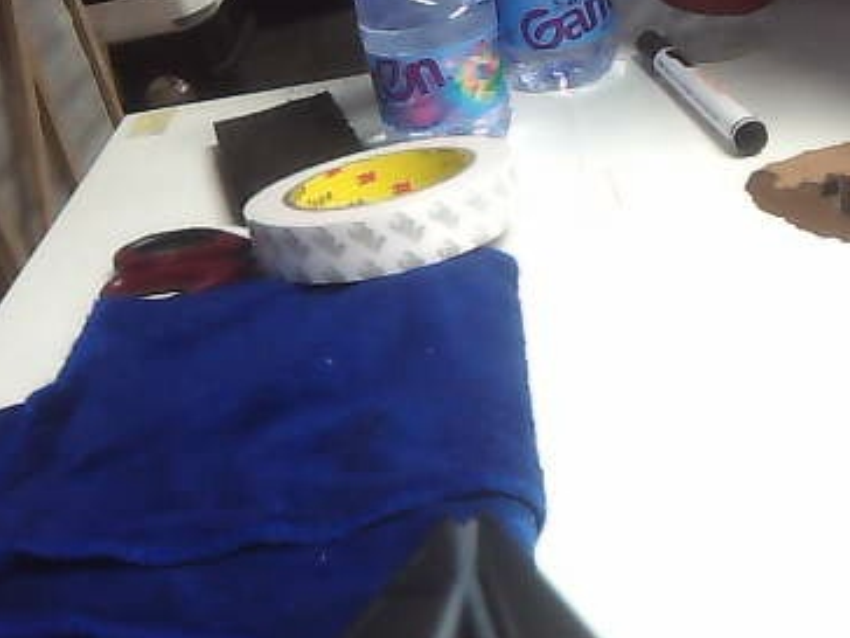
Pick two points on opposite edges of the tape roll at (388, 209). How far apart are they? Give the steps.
Actual span ≈ 10.9 cm
Edges: (256, 243), (509, 180)
Apparent span = √((509 - 256)² + (243 - 180)²) = 261 px
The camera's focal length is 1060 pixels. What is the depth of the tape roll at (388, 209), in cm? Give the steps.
Distance from the camera = focal length · actual span / apparent span = 1060 · 10.9 / 261 = 44.3 cm
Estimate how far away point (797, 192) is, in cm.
45.3
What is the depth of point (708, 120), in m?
0.518
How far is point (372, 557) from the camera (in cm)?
31.2
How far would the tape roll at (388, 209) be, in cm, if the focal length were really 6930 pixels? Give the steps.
Distance from the camera = focal length · actual span / apparent span = 6930 · 10.9 / 261 = 289.4 cm
